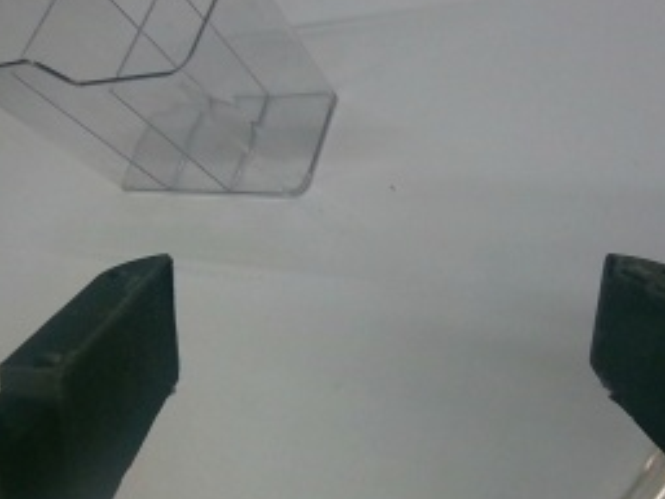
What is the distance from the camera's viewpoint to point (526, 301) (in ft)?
0.625

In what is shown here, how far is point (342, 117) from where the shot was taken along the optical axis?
10.45 inches

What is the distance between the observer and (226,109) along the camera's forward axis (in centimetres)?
20.6

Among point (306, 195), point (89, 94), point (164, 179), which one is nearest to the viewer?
point (89, 94)

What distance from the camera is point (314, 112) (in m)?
0.257

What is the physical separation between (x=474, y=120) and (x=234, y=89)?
0.097 metres

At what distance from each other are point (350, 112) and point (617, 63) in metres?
0.112

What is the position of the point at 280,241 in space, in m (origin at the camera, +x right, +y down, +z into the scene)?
(-0.023, -0.003, 0.251)

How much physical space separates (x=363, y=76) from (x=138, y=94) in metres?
0.111

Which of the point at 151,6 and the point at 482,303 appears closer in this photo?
the point at 482,303

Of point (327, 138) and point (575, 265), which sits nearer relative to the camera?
point (575, 265)

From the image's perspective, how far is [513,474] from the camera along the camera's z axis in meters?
0.170

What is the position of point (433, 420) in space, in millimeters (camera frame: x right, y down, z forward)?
(34, 57, 188)

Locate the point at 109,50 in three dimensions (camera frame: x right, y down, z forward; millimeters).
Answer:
(-106, -95, 267)

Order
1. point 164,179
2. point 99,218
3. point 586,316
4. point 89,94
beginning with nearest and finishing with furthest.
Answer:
point 586,316 → point 89,94 → point 164,179 → point 99,218

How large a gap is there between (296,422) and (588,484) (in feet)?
0.330

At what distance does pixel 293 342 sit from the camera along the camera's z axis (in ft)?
0.740

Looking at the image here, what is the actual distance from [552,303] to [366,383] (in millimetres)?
71

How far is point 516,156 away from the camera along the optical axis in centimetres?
21.5

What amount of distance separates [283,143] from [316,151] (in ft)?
0.085

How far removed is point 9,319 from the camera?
31.9 cm

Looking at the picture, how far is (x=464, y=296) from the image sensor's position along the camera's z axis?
0.660ft

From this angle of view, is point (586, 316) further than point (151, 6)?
No
